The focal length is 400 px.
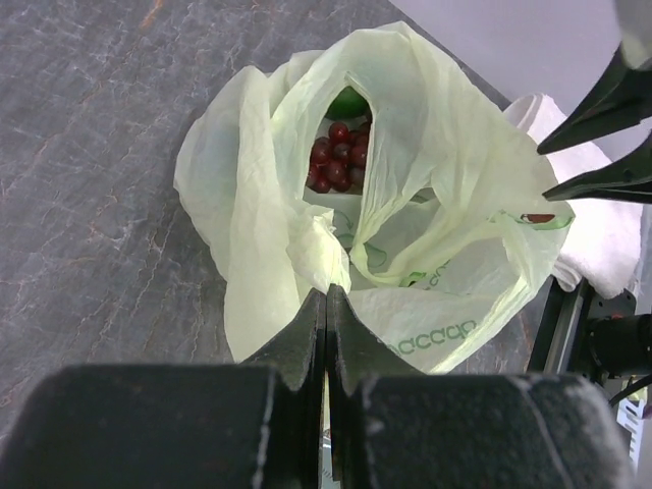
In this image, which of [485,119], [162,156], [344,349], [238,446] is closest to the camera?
[238,446]

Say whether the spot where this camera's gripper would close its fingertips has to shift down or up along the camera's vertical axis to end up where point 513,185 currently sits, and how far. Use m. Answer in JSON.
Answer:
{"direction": "up", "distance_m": 0.067}

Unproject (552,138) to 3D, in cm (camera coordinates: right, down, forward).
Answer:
(15.9, -7.8, 28.5)

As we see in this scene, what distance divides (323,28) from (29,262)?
15.82 inches

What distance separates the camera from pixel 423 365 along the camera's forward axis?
21.7 cm

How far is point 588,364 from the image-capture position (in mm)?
450

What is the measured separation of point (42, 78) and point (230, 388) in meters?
0.427

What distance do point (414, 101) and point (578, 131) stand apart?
0.136 metres

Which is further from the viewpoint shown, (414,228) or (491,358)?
(491,358)

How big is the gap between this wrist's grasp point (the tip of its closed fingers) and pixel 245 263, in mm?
80

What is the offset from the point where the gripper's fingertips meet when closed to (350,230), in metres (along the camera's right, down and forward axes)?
(0.020, -0.033, 0.235)

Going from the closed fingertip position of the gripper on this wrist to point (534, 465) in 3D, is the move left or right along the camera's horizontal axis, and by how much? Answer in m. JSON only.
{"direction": "right", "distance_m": 0.017}

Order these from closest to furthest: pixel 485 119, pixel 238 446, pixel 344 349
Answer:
1. pixel 238 446
2. pixel 344 349
3. pixel 485 119

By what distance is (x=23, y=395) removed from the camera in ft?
0.890

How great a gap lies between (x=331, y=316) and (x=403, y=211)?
288 millimetres

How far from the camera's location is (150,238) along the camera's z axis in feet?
1.097

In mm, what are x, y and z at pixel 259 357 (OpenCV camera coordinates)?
(-15, 24, 85)

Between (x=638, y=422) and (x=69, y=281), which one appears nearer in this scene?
(x=69, y=281)

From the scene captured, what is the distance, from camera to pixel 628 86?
8.92 inches

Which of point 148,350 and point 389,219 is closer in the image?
point 148,350

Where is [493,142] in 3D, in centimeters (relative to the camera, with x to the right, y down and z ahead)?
(13.7, -8.8, 33.6)

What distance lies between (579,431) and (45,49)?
1.534 ft

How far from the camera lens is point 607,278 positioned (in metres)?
0.464

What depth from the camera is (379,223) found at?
370 mm

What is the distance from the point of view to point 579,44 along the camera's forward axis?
1.685 ft

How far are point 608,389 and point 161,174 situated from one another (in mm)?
525

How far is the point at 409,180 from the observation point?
0.367 m
